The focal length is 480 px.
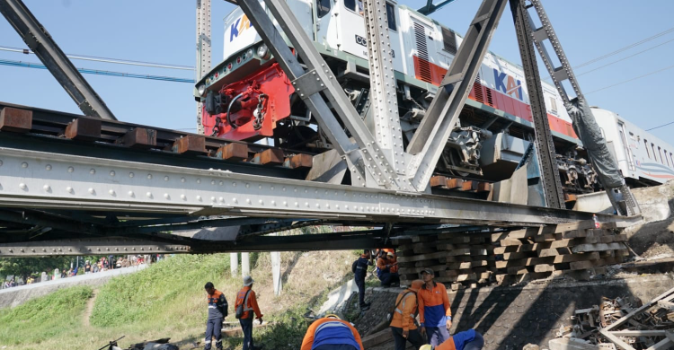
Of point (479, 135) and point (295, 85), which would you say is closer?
point (295, 85)

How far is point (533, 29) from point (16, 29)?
25.6 ft

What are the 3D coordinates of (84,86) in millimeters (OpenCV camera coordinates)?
(-2589, -906, 4941)

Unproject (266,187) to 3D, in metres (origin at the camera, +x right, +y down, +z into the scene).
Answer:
(-0.53, 0.09, 3.63)

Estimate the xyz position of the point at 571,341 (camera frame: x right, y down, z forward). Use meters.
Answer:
(2.91, 2.07, 6.01)

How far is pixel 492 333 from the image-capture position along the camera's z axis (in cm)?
746

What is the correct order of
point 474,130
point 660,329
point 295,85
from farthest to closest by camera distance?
point 474,130, point 660,329, point 295,85

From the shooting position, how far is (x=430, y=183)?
6969 millimetres

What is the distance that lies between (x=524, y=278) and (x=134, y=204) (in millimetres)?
7379

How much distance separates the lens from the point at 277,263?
56.5 feet

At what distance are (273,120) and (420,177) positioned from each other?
9.24ft

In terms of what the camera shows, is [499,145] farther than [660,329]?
Yes

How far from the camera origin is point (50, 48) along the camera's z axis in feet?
15.9

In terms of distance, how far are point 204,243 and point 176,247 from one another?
38cm

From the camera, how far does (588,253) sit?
23.3ft

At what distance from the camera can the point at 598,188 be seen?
14.9 metres

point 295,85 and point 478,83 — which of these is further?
point 478,83

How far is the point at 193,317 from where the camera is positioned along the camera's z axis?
17.6 metres

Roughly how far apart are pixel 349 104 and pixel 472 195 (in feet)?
14.2

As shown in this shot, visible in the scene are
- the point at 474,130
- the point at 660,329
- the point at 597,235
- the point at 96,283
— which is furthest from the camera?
the point at 96,283

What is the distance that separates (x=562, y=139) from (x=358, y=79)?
853cm

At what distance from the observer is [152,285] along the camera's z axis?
2394 centimetres

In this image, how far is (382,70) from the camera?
4711 millimetres
